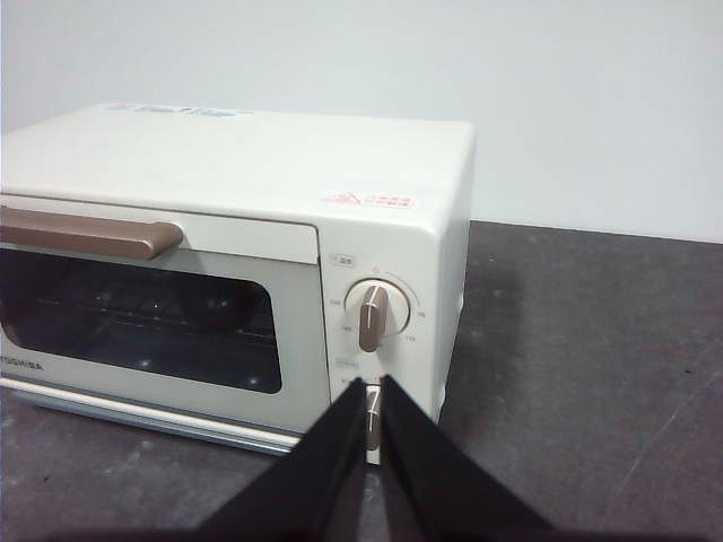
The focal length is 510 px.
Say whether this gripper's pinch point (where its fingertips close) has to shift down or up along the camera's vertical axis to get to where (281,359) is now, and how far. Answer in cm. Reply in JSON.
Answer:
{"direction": "down", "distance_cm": 2.6}

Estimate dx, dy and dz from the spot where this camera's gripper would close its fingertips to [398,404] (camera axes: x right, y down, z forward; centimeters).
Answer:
(0.5, -0.2, -2.0)

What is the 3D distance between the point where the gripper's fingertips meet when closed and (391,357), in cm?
16.7

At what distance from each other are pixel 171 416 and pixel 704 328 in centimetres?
49.1

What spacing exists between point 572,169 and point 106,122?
1.757ft

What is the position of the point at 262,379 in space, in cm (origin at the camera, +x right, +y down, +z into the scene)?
(-7.0, 7.2, 33.3)

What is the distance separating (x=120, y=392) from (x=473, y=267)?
1.310ft

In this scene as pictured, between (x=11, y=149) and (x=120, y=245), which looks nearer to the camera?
(x=120, y=245)

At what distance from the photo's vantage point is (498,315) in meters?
0.525

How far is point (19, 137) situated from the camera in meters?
0.388

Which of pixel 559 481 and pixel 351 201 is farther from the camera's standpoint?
pixel 559 481

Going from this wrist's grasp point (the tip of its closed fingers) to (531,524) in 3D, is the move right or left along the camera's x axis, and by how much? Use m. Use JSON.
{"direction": "right", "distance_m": 0.020}

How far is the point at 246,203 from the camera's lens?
270 millimetres

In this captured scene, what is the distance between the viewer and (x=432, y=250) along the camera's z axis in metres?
0.250

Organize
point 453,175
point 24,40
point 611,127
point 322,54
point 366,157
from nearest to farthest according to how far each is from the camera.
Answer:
point 453,175, point 366,157, point 611,127, point 322,54, point 24,40

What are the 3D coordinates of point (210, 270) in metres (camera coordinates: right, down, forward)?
(-0.093, 0.001, 0.295)

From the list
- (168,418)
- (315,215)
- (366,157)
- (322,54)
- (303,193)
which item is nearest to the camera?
(315,215)

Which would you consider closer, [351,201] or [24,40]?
[351,201]

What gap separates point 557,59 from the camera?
0.605 meters

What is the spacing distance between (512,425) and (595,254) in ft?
1.066

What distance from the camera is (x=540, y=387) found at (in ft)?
1.420

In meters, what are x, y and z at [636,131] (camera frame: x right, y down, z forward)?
(0.323, -0.168, 0.622)

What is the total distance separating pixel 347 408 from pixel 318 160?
0.824 ft

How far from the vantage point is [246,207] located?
0.878 ft

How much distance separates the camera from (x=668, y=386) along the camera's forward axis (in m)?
0.431

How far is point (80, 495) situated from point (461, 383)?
29.6cm

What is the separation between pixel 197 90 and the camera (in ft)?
2.419
